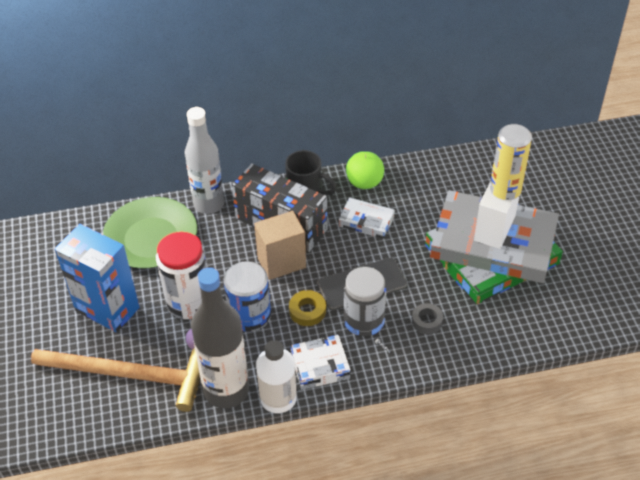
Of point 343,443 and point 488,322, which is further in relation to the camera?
point 343,443

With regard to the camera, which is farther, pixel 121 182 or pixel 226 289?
pixel 121 182

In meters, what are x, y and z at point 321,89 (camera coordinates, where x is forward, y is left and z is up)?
(2.155, -0.003, 0.323)

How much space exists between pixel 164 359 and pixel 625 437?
1.37 m

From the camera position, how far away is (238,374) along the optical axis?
1.59 m

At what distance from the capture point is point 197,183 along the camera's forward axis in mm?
1867

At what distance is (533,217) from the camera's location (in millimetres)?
1814

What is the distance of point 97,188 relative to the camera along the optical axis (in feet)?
7.32

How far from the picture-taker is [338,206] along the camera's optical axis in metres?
1.94

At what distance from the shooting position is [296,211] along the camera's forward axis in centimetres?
179.9

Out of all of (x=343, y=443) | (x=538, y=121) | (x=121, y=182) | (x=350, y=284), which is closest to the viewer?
(x=350, y=284)

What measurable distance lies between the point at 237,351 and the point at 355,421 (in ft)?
3.64

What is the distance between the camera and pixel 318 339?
5.575 ft

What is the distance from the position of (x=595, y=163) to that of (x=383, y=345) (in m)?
0.62

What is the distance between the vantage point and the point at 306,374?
1654mm

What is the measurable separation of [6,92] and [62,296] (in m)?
0.46

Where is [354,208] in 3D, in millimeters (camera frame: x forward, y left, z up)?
(1903, -65, 60)
